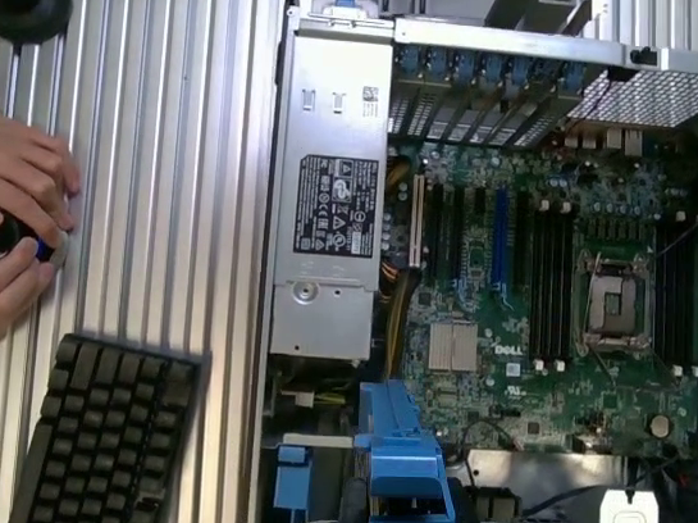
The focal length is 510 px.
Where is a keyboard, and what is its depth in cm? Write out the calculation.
Position in the image: (97, 471)
Edge pixels: (24, 460), (164, 500)
Size in the image = sqrt((164 - 24)^2 + (500 - 460)^2) = 146 px
Real size ≈ 12.2 cm
Distance = focal length * real size / size in the image = 510 * 12.2 / 146 = 42.6 cm
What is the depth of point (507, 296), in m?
0.475
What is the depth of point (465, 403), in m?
0.465
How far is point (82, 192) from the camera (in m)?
0.476
